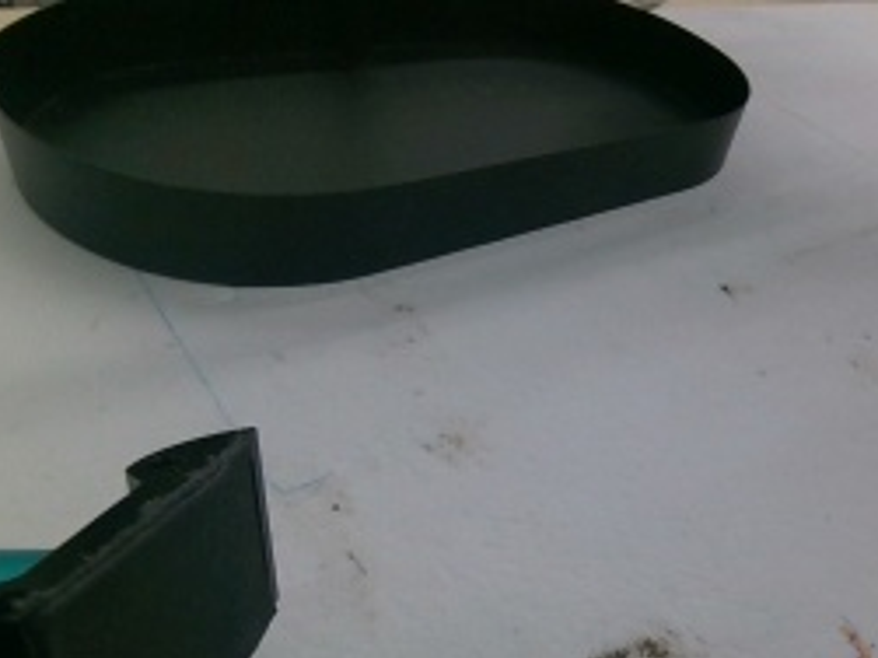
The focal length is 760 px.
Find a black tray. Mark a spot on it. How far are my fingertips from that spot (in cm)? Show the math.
Where the fingertips would meet: pixel (621, 470), depth ≈ 11.4 cm
Black tray: pixel (260, 141), depth ≈ 28.0 cm
Forward = object depth - fingertip depth = 28.0 - 11.4 = 16.6 cm
Right of the fingertips ≈ -11.9 cm
Down from the fingertips ≈ -11.0 cm
Total distance = √(forward² + right² + down²) = √(16.6² + (-11.9)² + (-11.0)²) = 23.2 cm
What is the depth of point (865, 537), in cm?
20.1
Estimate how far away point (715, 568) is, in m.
0.183
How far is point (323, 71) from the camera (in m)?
0.329
